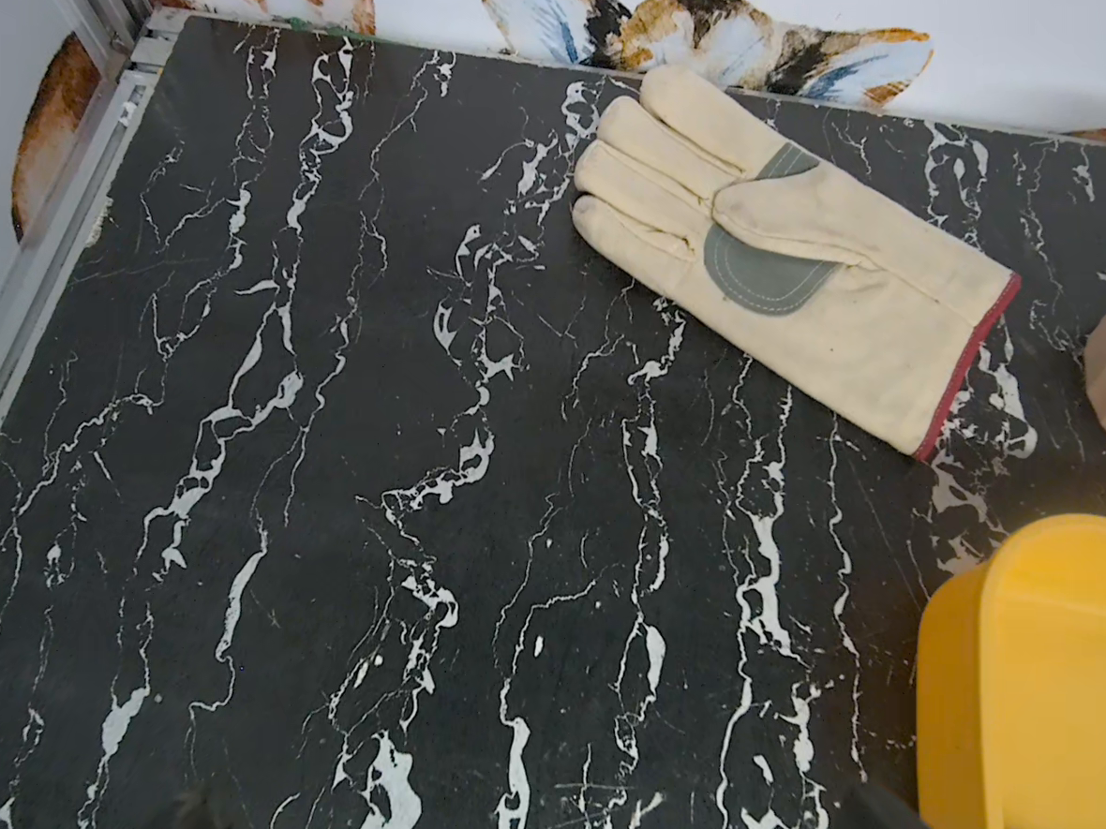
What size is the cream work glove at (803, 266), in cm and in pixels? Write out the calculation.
Physical span ≈ 24.0 cm
Edges: (598, 137), (967, 369)
Span in the image = √((967 − 598)² + (369 − 137)²) = 436 px
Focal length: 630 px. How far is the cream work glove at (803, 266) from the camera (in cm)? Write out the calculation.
Distance = focal length × physical span ÷ span in the image = 630 × 24.0 ÷ 436 = 34.7 cm
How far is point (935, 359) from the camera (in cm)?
33.6
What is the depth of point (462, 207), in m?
0.37
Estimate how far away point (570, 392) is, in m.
0.33
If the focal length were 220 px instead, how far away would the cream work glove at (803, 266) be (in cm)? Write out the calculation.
Distance = focal length × physical span ÷ span in the image = 220 × 24.0 ÷ 436 = 12.1 cm
